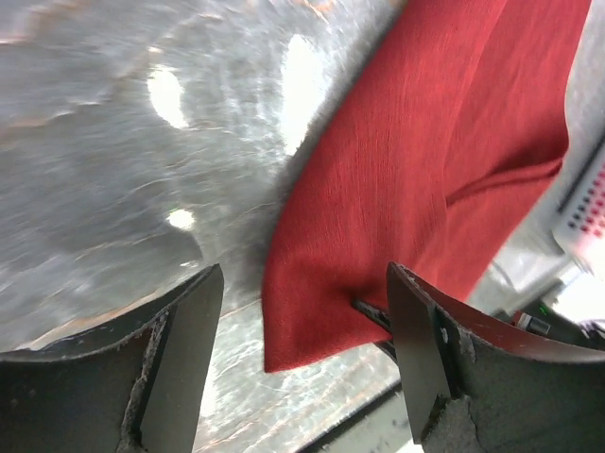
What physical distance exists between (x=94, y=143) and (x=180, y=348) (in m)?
0.07

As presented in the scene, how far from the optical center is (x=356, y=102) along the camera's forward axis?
0.17 metres

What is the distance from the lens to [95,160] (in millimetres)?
118

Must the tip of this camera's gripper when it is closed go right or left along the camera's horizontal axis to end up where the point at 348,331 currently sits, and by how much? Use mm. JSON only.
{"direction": "right", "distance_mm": 23}

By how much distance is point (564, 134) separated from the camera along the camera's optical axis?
30.9 centimetres

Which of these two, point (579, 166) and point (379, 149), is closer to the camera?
point (379, 149)

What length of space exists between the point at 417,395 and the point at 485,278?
304mm

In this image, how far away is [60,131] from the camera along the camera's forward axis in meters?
0.11

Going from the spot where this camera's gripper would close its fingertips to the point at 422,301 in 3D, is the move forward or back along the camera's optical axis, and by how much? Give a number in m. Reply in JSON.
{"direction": "back", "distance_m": 0.045}

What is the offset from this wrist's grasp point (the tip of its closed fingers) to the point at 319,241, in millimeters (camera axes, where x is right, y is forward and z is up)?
(7, 31, 12)

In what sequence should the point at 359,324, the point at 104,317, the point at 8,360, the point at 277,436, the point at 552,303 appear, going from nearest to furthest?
1. the point at 8,360
2. the point at 104,317
3. the point at 359,324
4. the point at 277,436
5. the point at 552,303

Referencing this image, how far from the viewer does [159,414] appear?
0.282ft

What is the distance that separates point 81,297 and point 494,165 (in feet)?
0.90

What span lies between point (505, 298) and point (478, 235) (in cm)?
20.2

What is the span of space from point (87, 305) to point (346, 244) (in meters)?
0.12

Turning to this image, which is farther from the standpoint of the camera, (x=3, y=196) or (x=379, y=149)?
(x=379, y=149)

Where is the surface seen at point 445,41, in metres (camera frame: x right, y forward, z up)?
(0.068, 0.181, 0.092)

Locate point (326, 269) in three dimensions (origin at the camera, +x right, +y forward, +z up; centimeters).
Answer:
(1.0, 19.0, -2.1)

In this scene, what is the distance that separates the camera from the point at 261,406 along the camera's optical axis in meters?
0.23

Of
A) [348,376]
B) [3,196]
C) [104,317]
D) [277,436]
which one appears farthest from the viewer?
[348,376]

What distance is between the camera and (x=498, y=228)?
0.30 m

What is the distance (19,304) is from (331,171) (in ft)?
0.42

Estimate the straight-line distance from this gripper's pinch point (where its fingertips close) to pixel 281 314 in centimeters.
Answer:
3.8

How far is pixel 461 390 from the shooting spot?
0.258 ft

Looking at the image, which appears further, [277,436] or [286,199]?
[277,436]

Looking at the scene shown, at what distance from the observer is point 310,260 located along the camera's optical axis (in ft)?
0.60

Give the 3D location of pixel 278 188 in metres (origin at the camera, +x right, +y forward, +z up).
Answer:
(-0.013, 0.168, 0.018)
